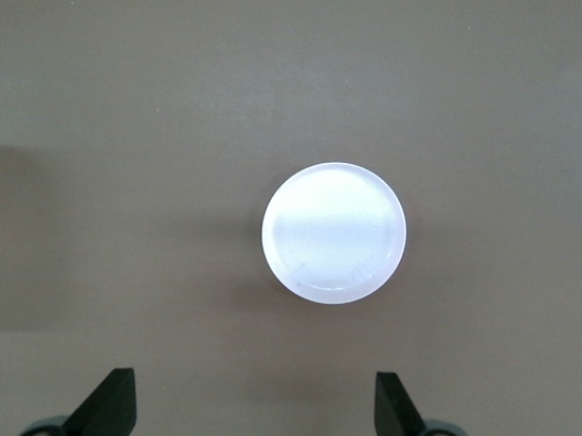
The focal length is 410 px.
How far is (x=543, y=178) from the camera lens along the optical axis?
527 millimetres

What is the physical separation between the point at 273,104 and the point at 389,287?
0.283m

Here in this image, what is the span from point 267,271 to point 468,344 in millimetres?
294

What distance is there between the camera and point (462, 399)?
56.7cm

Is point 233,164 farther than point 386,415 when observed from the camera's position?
Yes

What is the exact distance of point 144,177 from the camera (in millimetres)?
529

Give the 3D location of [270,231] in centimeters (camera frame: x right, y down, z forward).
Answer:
(-2.7, 1.8, 53.5)

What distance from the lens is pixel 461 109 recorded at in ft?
1.695

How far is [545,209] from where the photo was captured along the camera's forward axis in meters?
0.532

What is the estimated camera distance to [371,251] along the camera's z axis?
1.778 feet

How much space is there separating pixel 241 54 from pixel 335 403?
0.483m

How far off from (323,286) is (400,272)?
104 millimetres

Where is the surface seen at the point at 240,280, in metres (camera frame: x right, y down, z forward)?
(-0.068, 0.085, 0.546)

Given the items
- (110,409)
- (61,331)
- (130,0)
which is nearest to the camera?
(110,409)

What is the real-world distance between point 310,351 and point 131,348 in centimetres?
24.8

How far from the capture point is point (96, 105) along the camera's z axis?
51.8 cm

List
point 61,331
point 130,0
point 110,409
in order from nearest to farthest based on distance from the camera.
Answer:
point 110,409, point 130,0, point 61,331

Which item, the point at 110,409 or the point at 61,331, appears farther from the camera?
the point at 61,331

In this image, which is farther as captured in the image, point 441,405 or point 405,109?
point 441,405

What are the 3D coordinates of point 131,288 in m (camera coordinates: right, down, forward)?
(-0.215, 0.095, 0.546)

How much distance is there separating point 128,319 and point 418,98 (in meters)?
0.478

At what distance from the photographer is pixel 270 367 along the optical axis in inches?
22.07

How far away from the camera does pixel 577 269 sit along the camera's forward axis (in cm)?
54.3
